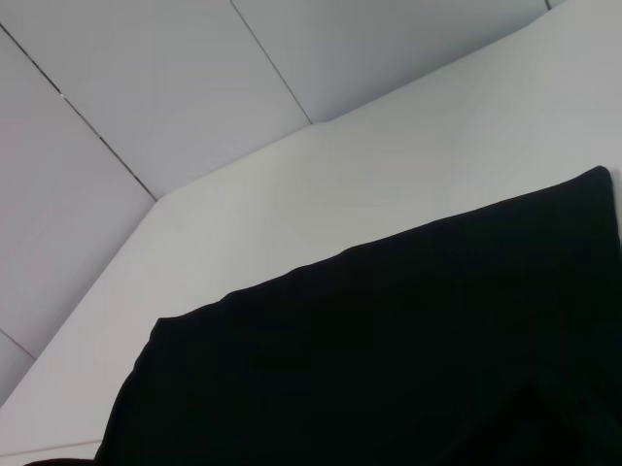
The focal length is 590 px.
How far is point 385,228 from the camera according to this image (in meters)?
0.607

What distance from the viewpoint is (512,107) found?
2.114 feet

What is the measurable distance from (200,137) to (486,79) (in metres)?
0.501

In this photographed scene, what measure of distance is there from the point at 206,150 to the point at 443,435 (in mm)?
773

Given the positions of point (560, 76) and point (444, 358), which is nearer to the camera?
point (444, 358)

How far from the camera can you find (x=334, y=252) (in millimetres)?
628

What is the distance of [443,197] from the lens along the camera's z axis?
58.7 centimetres

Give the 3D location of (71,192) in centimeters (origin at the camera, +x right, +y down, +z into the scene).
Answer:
(-41.7, -7.1, 100.7)

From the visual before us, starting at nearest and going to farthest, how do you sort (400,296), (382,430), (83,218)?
1. (382,430)
2. (400,296)
3. (83,218)

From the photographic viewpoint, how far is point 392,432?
0.399m

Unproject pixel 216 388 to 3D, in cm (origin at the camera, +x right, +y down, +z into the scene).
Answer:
(-9.5, 14.6, 55.8)

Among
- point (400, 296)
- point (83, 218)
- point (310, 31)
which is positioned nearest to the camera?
point (400, 296)

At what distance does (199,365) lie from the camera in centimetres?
60.6

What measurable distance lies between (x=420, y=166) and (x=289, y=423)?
332 millimetres

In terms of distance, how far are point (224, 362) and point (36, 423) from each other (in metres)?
0.305

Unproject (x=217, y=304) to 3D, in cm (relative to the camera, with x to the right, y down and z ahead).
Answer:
(-11.7, 8.2, 68.9)

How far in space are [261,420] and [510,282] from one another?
0.227m

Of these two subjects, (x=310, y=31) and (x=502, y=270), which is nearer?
(x=502, y=270)

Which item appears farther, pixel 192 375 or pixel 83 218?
pixel 83 218

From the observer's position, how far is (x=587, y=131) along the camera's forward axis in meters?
0.534

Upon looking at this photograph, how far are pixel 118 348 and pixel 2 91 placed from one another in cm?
47.3

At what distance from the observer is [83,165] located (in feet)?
3.380

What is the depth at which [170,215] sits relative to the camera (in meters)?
1.055
